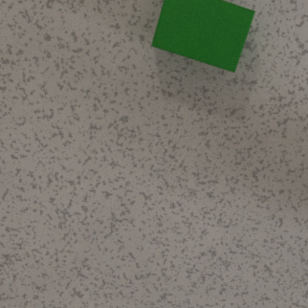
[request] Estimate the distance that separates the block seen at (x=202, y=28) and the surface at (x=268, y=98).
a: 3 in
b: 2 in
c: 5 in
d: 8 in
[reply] a
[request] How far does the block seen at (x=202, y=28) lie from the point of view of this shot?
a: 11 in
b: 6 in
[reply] a
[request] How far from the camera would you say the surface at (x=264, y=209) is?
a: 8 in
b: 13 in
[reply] b
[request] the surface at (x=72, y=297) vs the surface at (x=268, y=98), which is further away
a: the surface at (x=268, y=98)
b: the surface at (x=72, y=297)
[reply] b
